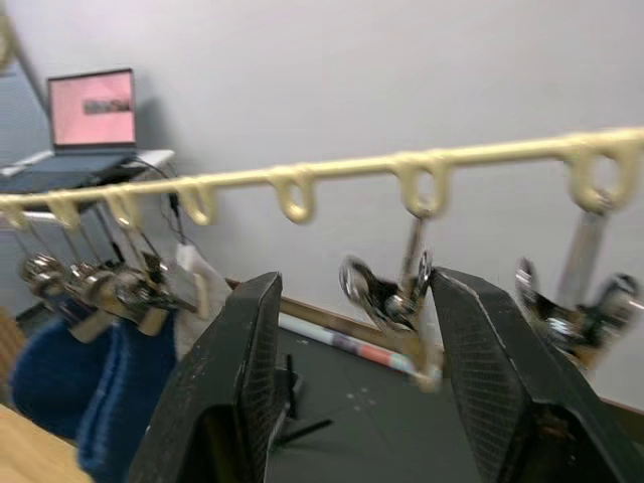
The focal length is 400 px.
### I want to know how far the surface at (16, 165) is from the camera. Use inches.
43.1 inches

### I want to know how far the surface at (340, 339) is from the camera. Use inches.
45.9 inches

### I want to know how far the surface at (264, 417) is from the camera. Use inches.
2.9 inches

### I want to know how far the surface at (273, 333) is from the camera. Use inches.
3.4 inches

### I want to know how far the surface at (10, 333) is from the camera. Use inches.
17.0 inches

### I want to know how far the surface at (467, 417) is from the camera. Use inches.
3.1 inches

